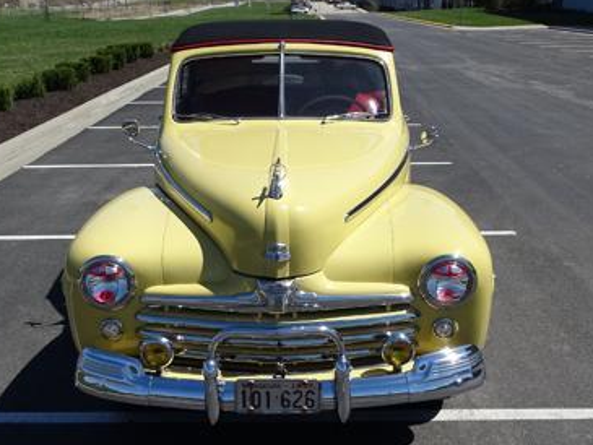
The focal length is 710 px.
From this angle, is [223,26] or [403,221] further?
[223,26]

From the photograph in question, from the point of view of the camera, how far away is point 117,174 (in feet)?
32.4

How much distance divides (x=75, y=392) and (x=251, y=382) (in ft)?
5.50

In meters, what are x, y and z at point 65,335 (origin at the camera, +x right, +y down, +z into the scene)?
(-1.69, 0.83, 5.17)

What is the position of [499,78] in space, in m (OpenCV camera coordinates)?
(5.90, -4.17, 20.89)

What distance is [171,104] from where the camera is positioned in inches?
202

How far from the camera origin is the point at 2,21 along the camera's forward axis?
5926 centimetres

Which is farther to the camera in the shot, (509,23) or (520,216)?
(509,23)

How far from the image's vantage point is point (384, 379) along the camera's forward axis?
344cm

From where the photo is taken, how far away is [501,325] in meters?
5.29

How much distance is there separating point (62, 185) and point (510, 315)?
6206 mm

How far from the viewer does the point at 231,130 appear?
4771mm

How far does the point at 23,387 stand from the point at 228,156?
6.51 ft

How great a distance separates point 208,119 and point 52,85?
12.9 m

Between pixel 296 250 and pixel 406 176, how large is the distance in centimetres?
167

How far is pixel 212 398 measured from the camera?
10.9 feet

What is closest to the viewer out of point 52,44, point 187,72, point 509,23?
point 187,72

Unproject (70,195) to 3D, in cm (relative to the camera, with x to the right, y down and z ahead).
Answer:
(-280, -33, 882)

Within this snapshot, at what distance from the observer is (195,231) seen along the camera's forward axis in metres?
3.85

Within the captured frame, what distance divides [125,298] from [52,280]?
2927 millimetres

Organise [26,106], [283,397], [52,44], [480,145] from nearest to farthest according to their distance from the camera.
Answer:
[283,397] → [480,145] → [26,106] → [52,44]

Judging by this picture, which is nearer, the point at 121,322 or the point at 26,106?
the point at 121,322

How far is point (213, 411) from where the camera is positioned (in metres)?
3.34
